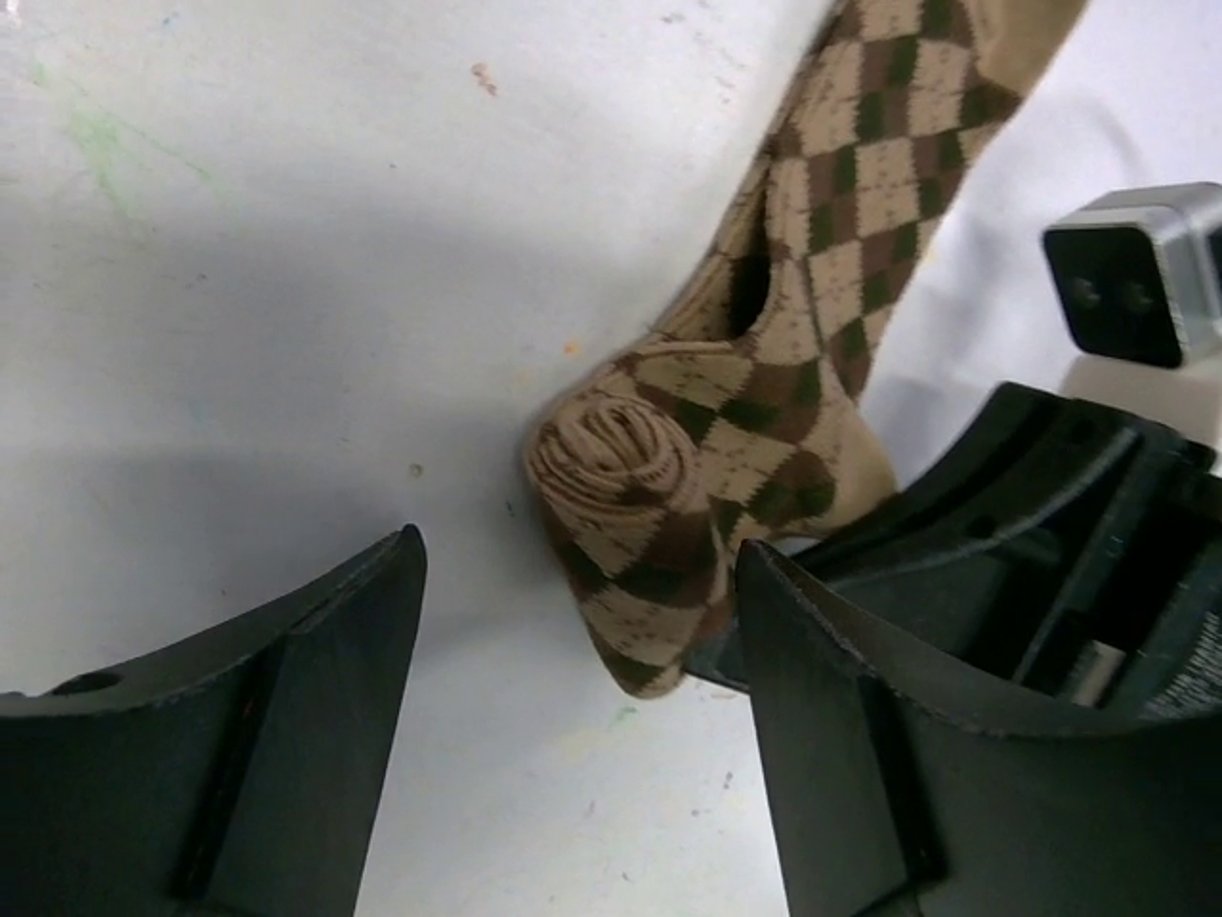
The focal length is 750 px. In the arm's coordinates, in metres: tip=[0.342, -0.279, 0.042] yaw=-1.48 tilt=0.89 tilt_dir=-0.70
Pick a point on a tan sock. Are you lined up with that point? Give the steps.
Tan sock: at (722, 434)
Where the gripper would land if it went straight down: (505, 514)
Error right in the image ≈ 0.055 m
Error up in the image ≈ 0.012 m
Image right, in the arm's axes = (cos(yaw), sin(yaw)) = (cos(-1.48), sin(-1.48)) = (0.091, -0.996)
Image up, in the arm's axes = (-sin(yaw), cos(yaw)) = (0.996, 0.091)
Move = error right · image right + error up · image up = 0.055 · (0.091, -0.996) + 0.012 · (0.996, 0.091) = (0.017, -0.054) m
New position = tip + move = (0.342, -0.279) + (0.017, -0.054) = (0.359, -0.333) m
Length of the move = √(0.017² + (-0.054)²) = 0.057 m
Lined up (within 0.02 m)? 0.057 ≥ 0.02, so no
